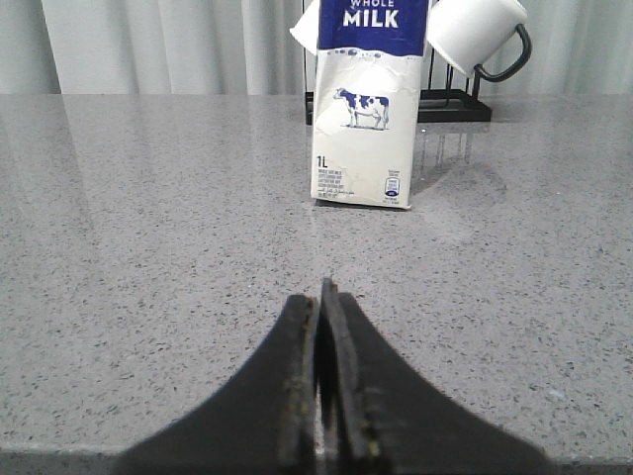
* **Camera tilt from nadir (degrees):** 62 degrees
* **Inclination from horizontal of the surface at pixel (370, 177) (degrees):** 89 degrees
